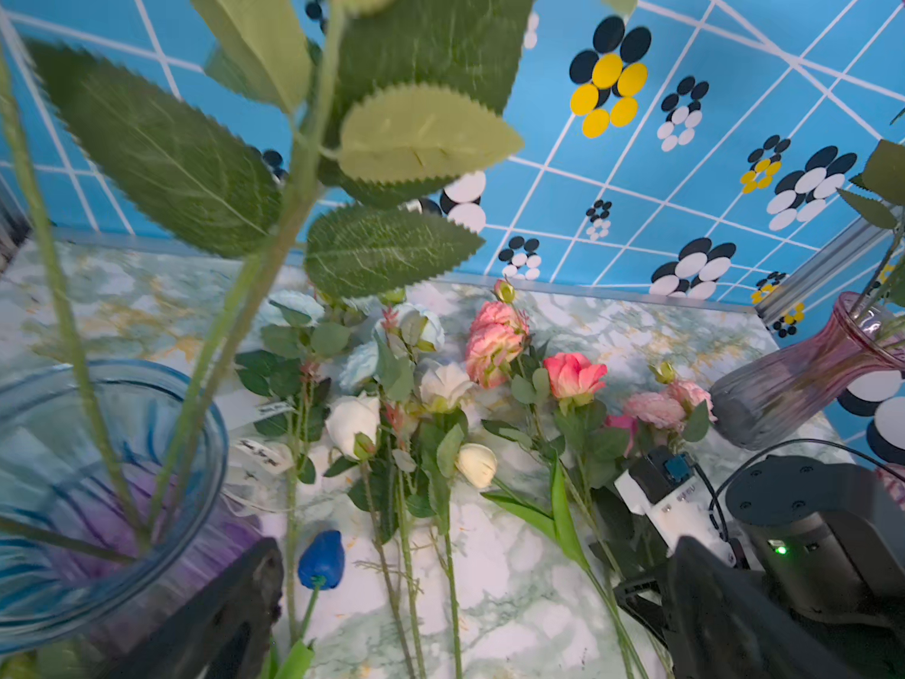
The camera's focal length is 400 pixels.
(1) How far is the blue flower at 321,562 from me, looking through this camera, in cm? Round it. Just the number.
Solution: 32
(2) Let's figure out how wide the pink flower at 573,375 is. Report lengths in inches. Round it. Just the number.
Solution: 3
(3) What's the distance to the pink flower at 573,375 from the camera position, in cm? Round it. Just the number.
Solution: 47
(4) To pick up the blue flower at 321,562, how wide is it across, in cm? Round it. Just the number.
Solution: 4
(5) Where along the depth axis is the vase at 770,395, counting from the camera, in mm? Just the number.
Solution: 515
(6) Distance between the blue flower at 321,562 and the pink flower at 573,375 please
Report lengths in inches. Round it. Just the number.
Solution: 12
